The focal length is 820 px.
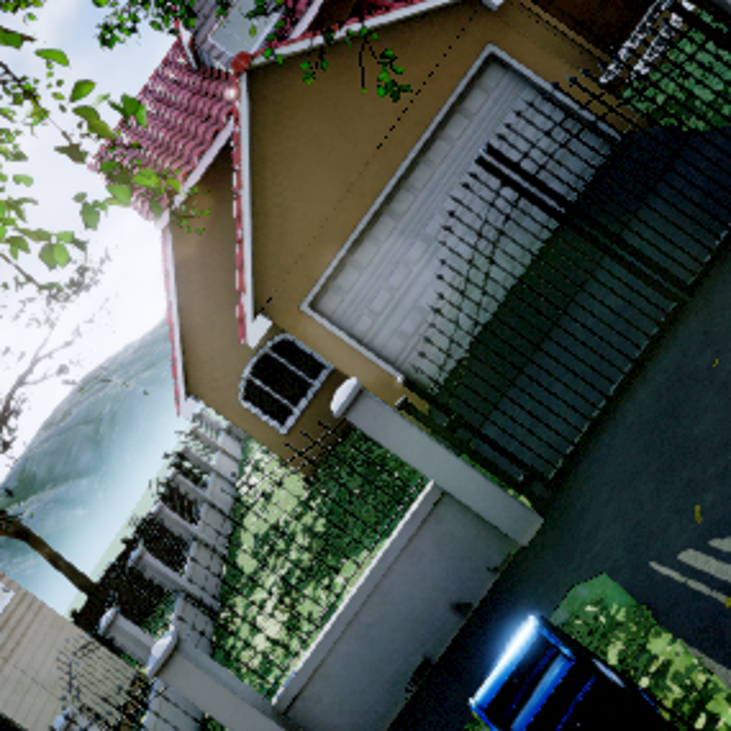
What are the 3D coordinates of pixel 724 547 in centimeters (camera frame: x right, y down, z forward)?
(259, 128, 680)

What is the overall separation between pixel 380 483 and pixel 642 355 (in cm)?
617

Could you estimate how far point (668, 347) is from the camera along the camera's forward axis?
363 inches

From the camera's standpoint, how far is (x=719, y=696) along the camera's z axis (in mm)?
6114

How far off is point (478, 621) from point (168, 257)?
11772 millimetres

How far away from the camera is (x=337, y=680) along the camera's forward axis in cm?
939

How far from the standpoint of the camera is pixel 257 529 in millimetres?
21438

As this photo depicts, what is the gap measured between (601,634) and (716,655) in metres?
1.23

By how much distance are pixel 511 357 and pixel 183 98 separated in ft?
39.1

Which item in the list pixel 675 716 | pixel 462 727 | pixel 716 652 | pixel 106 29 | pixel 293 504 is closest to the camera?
pixel 675 716

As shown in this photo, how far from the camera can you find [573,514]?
349 inches

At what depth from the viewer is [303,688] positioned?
9.36 meters

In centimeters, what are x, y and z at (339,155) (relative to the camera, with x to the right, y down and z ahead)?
(-46, -339, 1277)

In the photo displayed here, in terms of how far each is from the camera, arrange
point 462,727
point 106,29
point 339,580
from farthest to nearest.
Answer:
point 339,580
point 106,29
point 462,727

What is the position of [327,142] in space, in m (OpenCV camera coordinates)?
(-0.66, -3.59, 12.71)

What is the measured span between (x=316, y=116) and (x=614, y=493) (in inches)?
288

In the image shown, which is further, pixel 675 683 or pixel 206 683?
pixel 206 683

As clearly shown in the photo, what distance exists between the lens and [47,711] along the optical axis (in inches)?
713

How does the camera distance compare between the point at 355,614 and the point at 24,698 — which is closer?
the point at 355,614

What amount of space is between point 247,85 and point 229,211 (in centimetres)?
636

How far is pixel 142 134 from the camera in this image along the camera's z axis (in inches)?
814

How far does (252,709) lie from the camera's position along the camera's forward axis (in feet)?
30.1

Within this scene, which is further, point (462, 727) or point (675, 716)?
point (462, 727)
